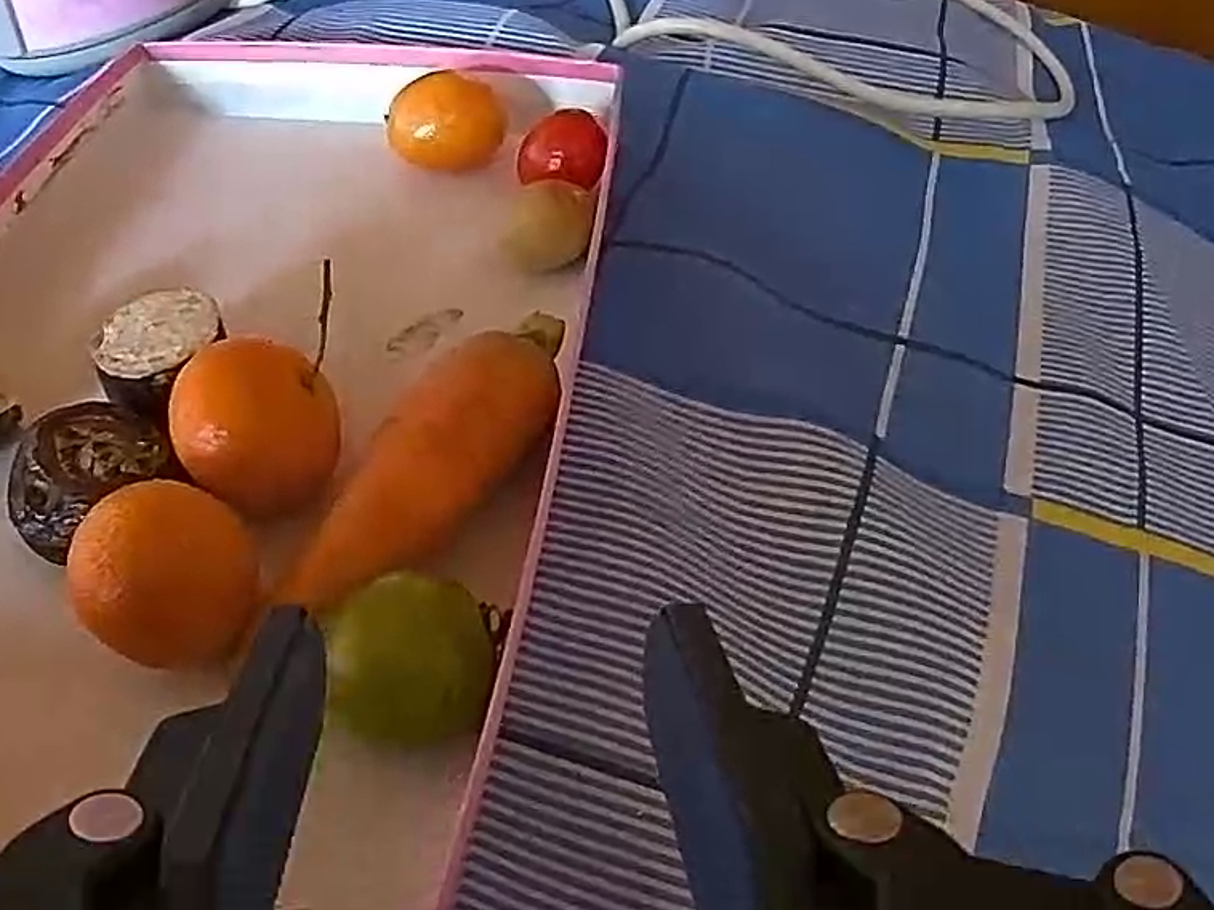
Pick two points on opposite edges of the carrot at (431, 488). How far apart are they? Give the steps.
Real size ≈ 2.7 cm
Opposite edges: (373, 435), (469, 523)
Apparent size = √((469 − 373)² + (523 − 435)²) = 130 px
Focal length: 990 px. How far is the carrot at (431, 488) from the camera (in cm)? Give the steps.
Depth = focal length × real size / apparent size = 990 × 2.7 / 130 = 20.6 cm
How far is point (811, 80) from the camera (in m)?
0.336
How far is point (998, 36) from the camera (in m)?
0.373
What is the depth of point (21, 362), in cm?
26.2
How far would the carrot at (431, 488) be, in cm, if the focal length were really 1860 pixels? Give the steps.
Depth = focal length × real size / apparent size = 1860 × 2.7 / 130 = 38.6 cm
